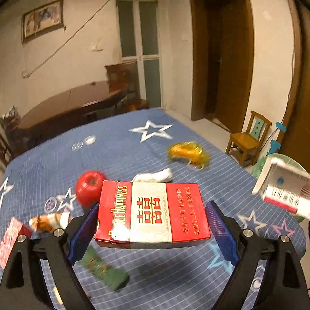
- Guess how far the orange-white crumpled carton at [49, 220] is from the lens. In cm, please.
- about 19.4 cm
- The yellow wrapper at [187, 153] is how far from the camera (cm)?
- about 36.3 cm
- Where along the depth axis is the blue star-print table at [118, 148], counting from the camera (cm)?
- about 43.9 cm
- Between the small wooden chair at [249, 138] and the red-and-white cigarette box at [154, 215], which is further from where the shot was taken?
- the small wooden chair
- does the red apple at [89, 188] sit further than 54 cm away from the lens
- nope
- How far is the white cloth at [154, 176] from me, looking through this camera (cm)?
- about 31.6 cm
